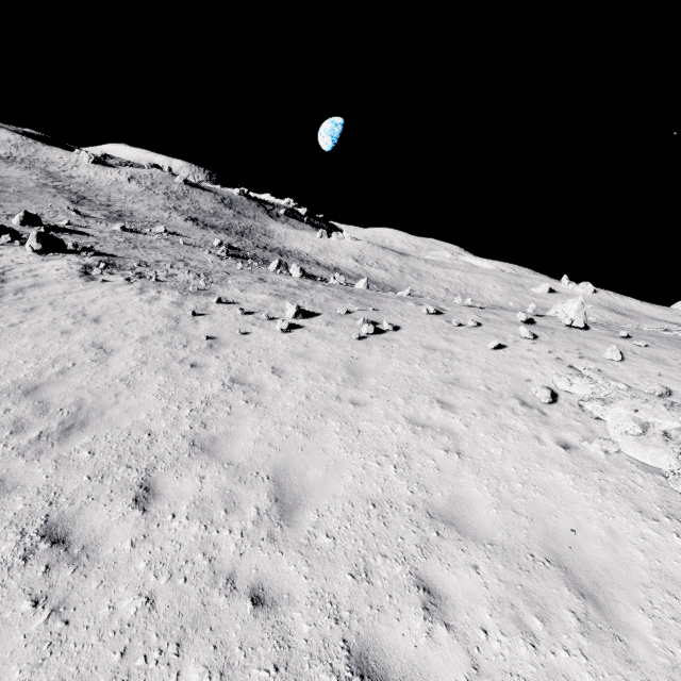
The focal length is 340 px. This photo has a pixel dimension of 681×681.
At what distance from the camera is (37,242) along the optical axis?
18.8 meters

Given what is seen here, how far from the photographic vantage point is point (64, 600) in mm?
3703

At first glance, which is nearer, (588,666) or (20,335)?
(588,666)

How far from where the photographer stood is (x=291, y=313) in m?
12.5

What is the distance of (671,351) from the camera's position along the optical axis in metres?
11.4

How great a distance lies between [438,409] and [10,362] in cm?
977

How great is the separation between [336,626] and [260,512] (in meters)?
1.76

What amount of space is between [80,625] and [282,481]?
8.94ft

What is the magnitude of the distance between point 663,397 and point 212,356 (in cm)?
1152

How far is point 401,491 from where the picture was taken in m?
5.53

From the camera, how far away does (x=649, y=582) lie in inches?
174

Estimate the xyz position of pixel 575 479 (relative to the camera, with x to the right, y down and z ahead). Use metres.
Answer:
(4.08, 2.41, 5.91)

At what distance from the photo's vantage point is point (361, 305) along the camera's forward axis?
50.0ft

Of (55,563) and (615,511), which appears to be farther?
(615,511)

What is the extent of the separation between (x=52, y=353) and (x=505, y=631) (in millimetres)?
10391

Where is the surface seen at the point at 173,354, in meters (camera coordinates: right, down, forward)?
(-4.36, 0.38, 8.92)

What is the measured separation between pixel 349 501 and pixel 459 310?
12176 millimetres

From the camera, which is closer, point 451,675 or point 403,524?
point 451,675

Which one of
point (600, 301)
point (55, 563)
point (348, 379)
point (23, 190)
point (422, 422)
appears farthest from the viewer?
point (600, 301)

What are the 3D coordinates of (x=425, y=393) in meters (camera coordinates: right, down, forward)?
(2.04, 1.27, 8.22)

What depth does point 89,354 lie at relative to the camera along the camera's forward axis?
8.49 m

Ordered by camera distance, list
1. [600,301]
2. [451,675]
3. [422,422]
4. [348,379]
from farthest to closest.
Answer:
[600,301] → [348,379] → [422,422] → [451,675]

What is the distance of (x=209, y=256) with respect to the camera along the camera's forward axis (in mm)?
35344
